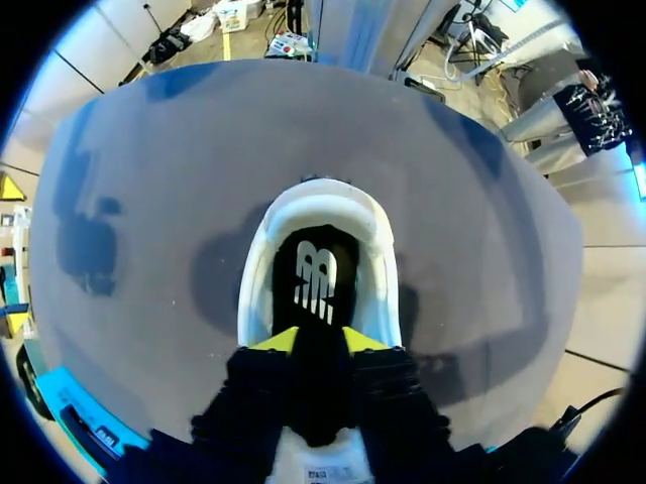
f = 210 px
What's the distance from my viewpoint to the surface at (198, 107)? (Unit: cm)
18cm

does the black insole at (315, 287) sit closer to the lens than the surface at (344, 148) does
yes

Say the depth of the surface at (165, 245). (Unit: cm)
18cm

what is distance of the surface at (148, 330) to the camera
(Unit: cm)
17cm

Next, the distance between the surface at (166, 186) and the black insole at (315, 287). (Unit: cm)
19cm

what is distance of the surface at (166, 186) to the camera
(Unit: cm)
18cm

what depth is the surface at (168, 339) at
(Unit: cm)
18cm

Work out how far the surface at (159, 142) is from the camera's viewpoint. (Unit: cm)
18cm

